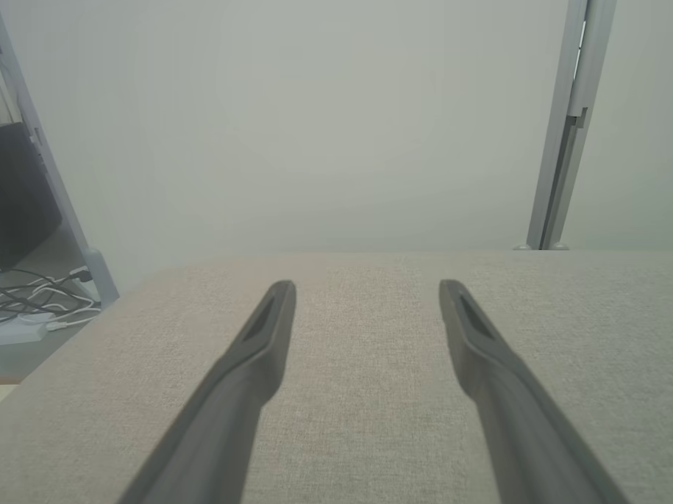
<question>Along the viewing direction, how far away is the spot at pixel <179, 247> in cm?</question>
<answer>78.8 centimeters</answer>
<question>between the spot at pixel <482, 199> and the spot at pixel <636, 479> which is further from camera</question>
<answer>The spot at pixel <482, 199></answer>
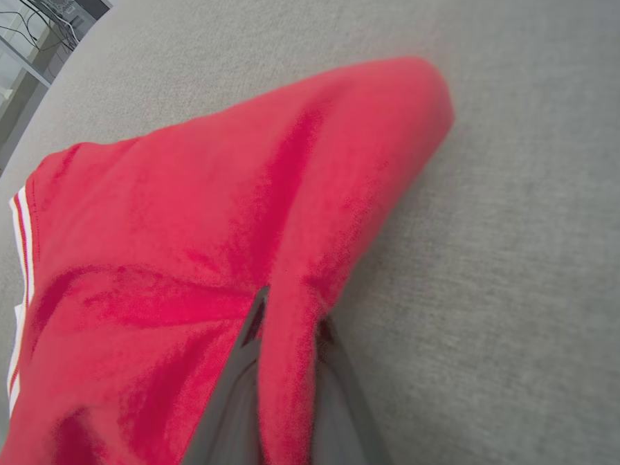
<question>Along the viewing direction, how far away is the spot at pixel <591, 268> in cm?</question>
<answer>6.9 centimeters</answer>
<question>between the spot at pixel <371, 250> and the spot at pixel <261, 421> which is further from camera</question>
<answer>The spot at pixel <371, 250></answer>
